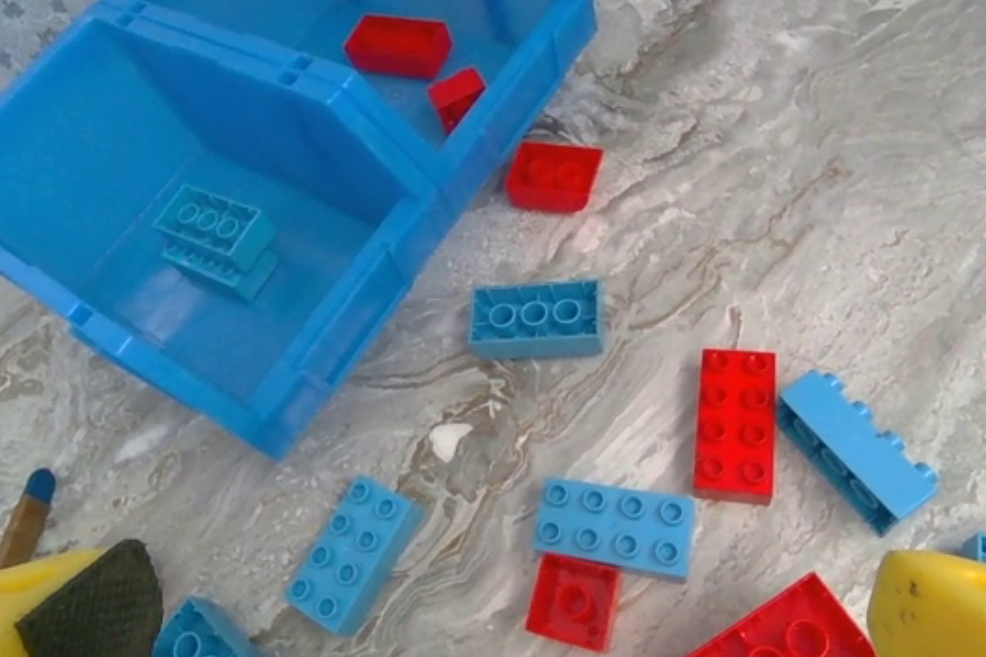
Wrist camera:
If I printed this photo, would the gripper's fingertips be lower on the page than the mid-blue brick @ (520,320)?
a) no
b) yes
b
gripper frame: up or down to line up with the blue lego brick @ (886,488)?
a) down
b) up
a
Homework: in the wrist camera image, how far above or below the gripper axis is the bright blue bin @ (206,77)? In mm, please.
Up 19 mm
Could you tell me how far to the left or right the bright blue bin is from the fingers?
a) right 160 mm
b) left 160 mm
b
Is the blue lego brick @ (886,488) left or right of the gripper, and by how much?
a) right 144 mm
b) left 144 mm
a
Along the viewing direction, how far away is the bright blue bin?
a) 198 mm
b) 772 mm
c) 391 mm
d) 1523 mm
c
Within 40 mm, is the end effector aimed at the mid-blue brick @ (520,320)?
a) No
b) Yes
a
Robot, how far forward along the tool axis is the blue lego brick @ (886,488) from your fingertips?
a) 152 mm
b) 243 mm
a
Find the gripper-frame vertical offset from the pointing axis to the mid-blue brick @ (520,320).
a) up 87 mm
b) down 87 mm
b
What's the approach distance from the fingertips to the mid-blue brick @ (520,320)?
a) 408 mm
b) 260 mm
b
